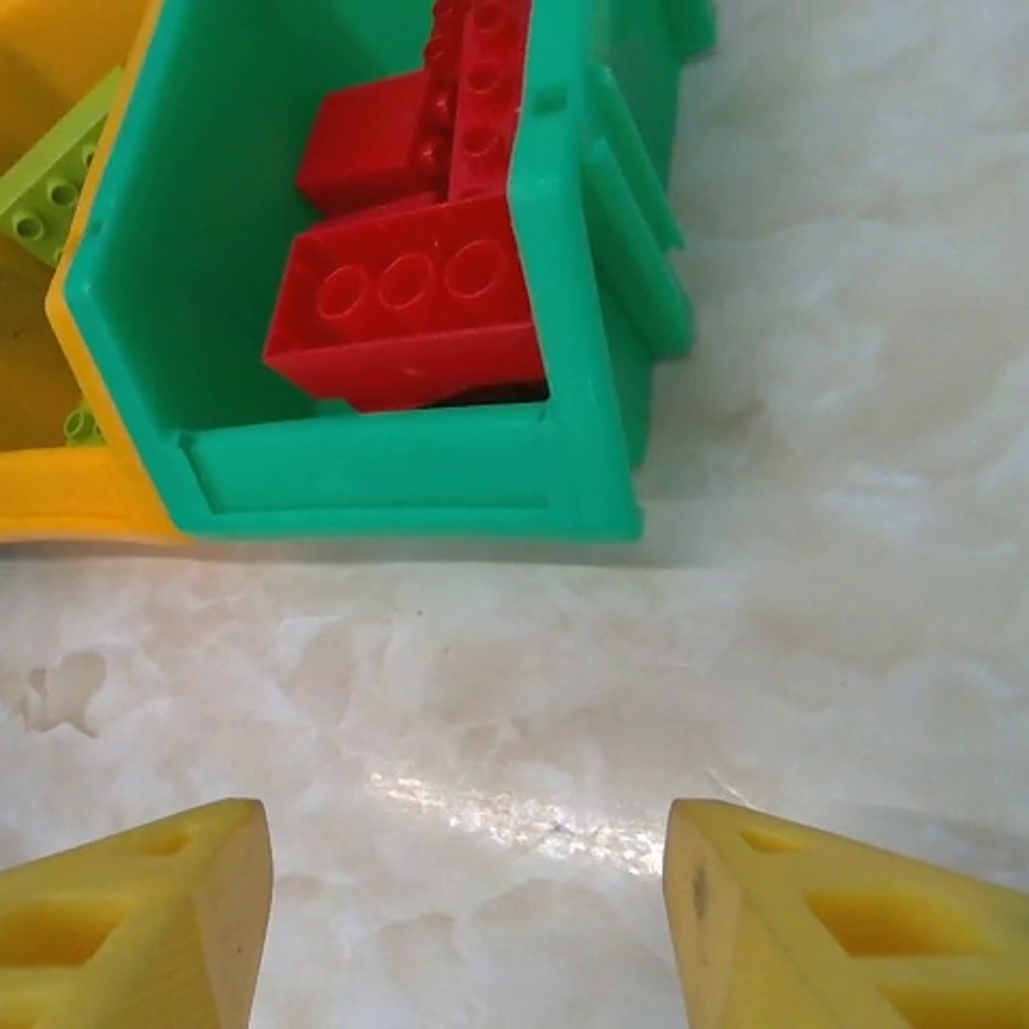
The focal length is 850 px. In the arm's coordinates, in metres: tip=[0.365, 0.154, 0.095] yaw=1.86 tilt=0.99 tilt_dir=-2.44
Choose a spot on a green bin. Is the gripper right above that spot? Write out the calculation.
Green bin: at (399, 472)
Going straight down, the gripper lands at: (695, 866)
Error right in the picture ≈ -0.041 m
Error up in the picture ≈ 0.077 m
Picture right, in the arm's axes = (cos(yaw), sin(yaw)) = (cos(1.86), sin(1.86)) = (-0.285, 0.958)
Picture up, in the arm's axes = (-sin(yaw), cos(yaw)) = (-0.958, -0.285)
Move = error right × picture right + error up × picture up = -0.041 × (-0.285, 0.958) + 0.077 × (-0.958, -0.285) = (-0.062, -0.061) m
Target = tip + move = (0.365, 0.154) + (-0.062, -0.061) = (0.303, 0.093) m
Distance to move = √((-0.062)² + (-0.061)²) = 0.087 m
Lined up (within 0.02 m)? 0.087 ≥ 0.02, so no
